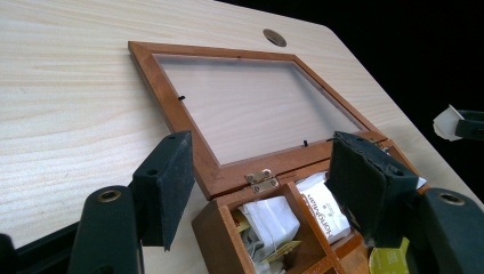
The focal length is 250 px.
[request] Should the lid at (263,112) go down or up in the frame in order to reach the hinge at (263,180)?
[reply] down
[request] Taking the lid as the reference, is the hinge farther or closer from the camera's point of view?
[reply] closer
[request] if the fingers only open to 3 cm, is the hinge too wide for them? Write 1 for yes and 0 for no.
[reply] 0
